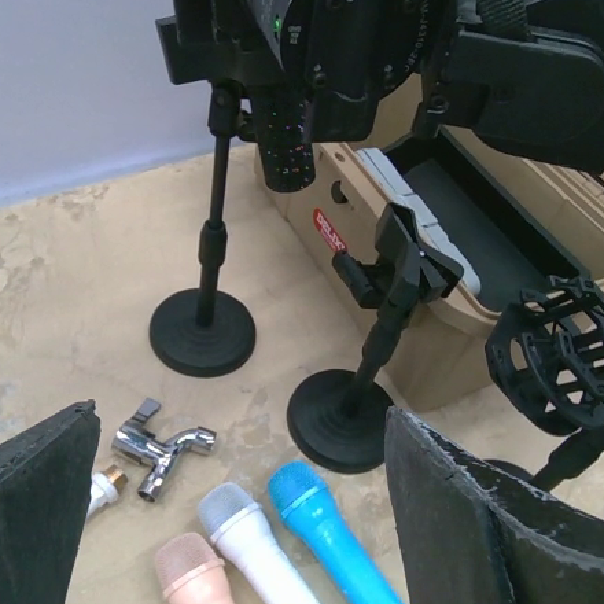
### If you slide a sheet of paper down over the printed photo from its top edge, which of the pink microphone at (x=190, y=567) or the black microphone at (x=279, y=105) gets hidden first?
the black microphone

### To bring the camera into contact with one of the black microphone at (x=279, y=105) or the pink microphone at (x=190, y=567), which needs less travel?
the black microphone

